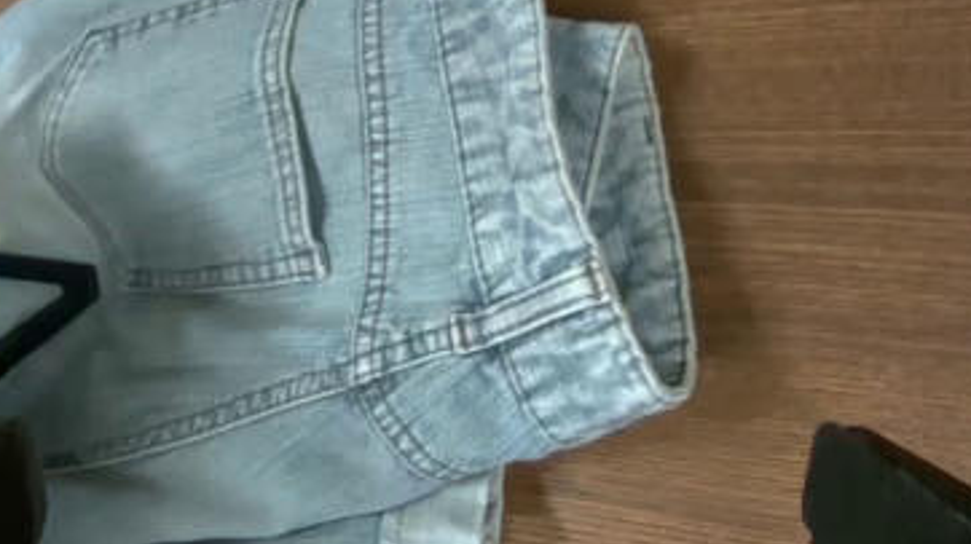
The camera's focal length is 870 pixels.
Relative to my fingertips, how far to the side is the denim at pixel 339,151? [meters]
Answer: left: 0.038 m
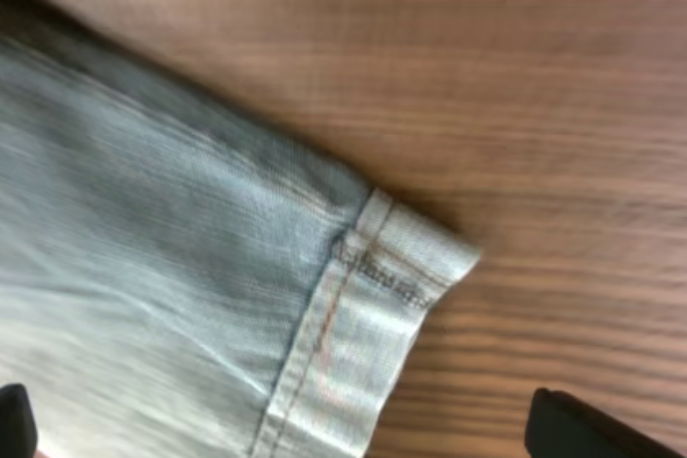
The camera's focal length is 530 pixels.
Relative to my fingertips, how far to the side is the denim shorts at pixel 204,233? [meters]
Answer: left: 0.028 m
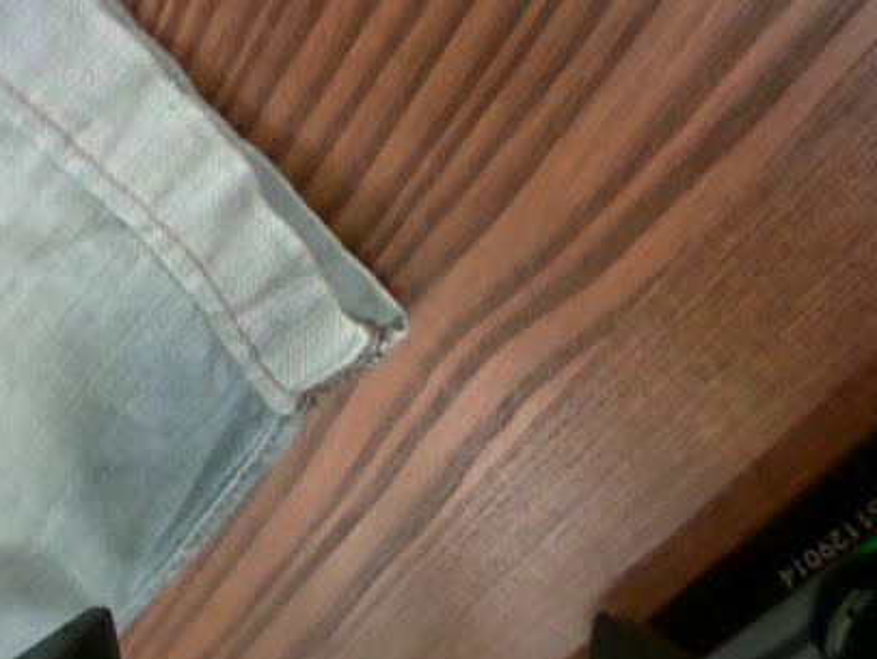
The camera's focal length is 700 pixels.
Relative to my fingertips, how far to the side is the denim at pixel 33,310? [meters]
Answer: left: 0.083 m
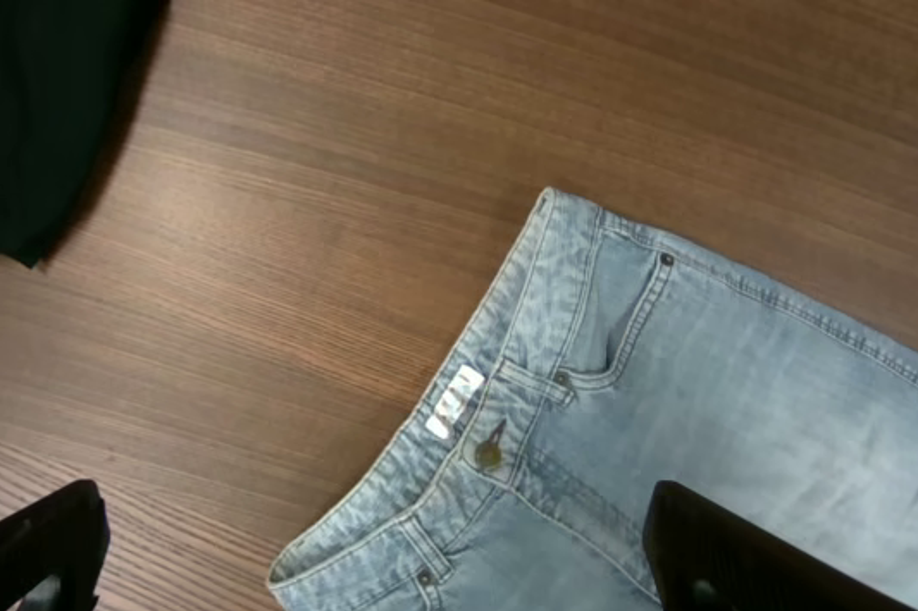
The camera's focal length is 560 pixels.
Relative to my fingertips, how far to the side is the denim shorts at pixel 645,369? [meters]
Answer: right: 0.183 m
